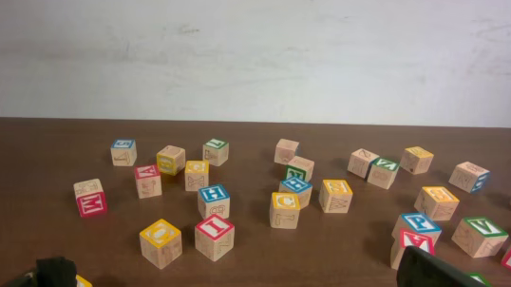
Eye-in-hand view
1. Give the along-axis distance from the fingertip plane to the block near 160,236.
169 mm
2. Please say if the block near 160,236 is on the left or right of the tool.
left
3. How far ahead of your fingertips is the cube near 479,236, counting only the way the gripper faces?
188 mm
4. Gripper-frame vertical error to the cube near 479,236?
142 mm down
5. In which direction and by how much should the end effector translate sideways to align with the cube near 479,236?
270 mm to the right
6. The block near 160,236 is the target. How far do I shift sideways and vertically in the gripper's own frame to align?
64 mm to the left; 126 mm down
